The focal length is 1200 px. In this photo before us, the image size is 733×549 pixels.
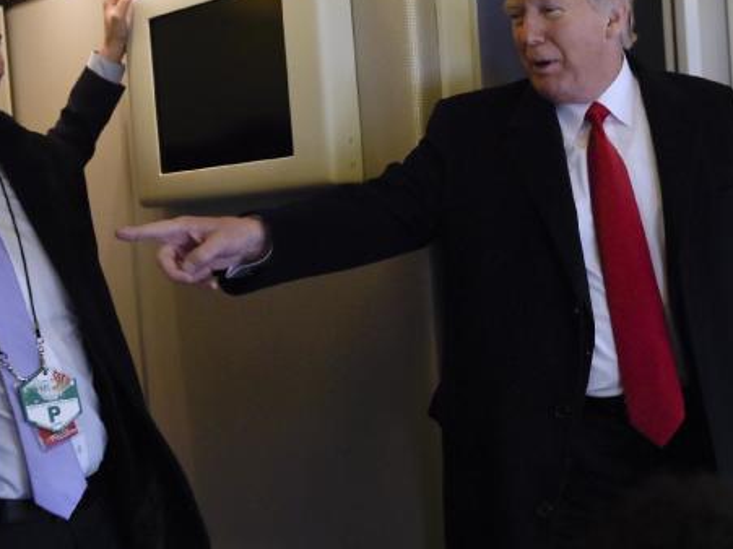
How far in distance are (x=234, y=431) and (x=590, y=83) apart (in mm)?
1329

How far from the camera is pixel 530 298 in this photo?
2192 mm

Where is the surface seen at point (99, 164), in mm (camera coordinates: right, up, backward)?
(-724, 300, -3326)

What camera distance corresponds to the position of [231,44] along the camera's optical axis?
2.69 metres

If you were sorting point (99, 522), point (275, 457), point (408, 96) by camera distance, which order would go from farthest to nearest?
point (275, 457)
point (408, 96)
point (99, 522)

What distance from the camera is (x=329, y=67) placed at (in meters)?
2.48

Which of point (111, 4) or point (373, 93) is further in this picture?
point (111, 4)

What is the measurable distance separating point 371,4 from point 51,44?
1.28 metres

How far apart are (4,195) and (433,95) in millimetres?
873

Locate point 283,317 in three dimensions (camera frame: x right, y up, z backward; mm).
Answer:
(-193, -101, -2842)

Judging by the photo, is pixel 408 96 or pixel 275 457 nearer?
pixel 408 96

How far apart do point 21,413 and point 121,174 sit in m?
1.40

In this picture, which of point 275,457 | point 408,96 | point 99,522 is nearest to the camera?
point 99,522

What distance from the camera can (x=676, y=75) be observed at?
7.77 feet

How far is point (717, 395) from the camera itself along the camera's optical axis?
216 centimetres

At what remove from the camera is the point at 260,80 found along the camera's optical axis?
8.65 feet

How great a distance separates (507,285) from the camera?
2214mm

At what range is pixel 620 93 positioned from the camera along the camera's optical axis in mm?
2266

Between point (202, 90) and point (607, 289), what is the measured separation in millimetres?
1118

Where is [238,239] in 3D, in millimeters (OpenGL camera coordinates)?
(-216, 59, -2046)

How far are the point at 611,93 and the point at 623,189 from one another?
20 centimetres

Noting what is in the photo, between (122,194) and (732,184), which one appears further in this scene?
(122,194)

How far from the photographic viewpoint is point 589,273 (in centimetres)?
219
